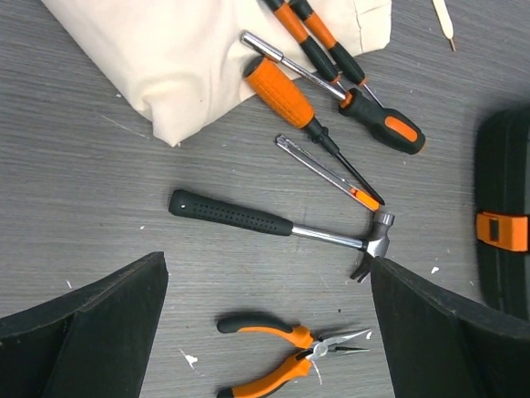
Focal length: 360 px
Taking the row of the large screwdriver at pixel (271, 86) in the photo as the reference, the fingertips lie below it.
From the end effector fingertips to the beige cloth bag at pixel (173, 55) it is 17 centimeters.
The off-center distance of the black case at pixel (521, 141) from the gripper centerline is 24 centimeters to the right.
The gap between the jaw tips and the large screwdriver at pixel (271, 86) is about 18 centimeters.
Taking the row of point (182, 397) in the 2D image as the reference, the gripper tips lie above it.
